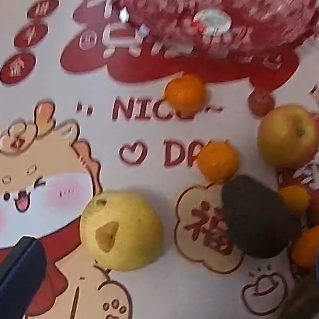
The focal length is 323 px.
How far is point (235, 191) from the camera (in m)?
0.276
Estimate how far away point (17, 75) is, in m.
0.387
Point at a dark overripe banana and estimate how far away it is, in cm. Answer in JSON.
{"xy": [300, 310], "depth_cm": 23.0}
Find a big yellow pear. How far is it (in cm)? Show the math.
Pixel: (121, 230)
Edge pixels: (93, 197), (149, 263)
Apparent size = √((149 - 93)² + (263 - 197)²) = 87 px
True size ≈ 7.0 cm
Depth = focal length × true size / apparent size = 323 × 7.0 / 87 = 26.0 cm
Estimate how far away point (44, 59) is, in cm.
40.0
